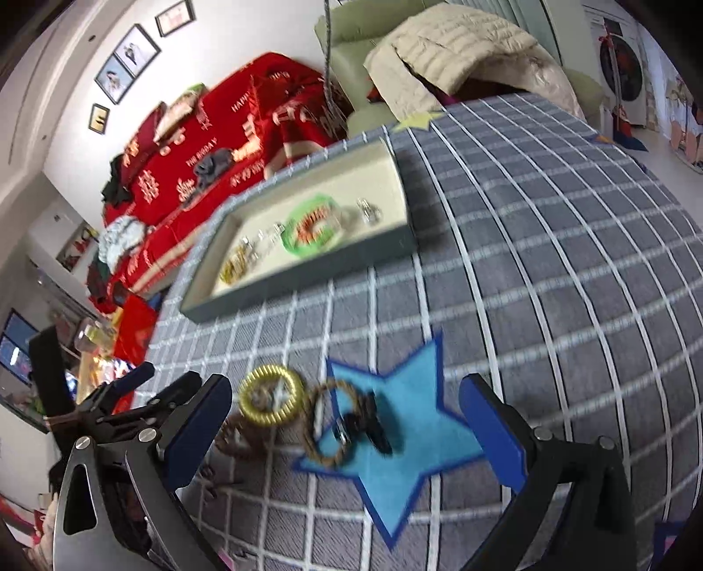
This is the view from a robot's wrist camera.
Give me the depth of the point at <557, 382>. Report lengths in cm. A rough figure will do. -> From the viewpoint of this photo, the point at <557, 382> is 11 cm away.
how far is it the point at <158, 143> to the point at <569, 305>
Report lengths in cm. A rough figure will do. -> The distance of the point at <158, 143> from the point at <569, 305> is about 220 cm.
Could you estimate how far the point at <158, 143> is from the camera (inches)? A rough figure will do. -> From where the picture was taken, the point at <158, 143> is about 53 in away.
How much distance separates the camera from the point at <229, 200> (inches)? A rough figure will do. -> The camera is separated from the point at <229, 200> by 23 in.
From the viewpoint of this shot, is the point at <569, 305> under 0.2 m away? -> Yes
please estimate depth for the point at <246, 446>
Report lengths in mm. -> The distance from the camera to the point at <246, 446> is 184 mm.
